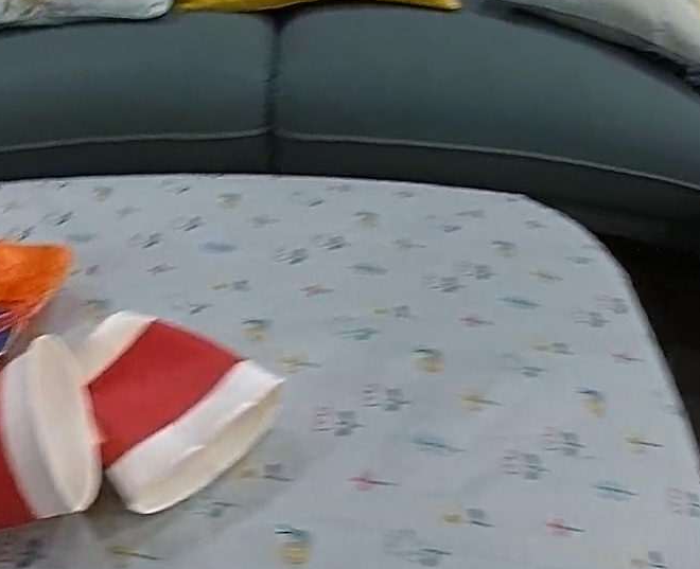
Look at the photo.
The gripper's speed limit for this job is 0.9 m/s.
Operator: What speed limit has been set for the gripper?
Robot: The gripper's speed limit is 0.9 m/s.
Operator: quick q: the spot at pixel (227, 399) farther from cam than the teal corner sofa at (280, 92)?
Robot: No
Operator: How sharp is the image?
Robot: The image is rather soft and blurry, with little fine detail.
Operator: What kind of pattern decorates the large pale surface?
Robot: Small, scattered multicoloured motifs
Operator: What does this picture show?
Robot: Two red-and-white paper cups lie on a cloth-covered table beside part of an orange object, with a dark sofa and cushions behind.
Operator: what depth is the spot at pixel (170, 63) at
(Unit: m) Digits only.
Robot: 0.841
Operator: At what distance from the camera does the spot at pixel (294, 277) appear (m)? Digits only.
Robot: 0.406
Operator: What's the depth to the spot at pixel (549, 282) (m)? Digits only.
Robot: 0.430
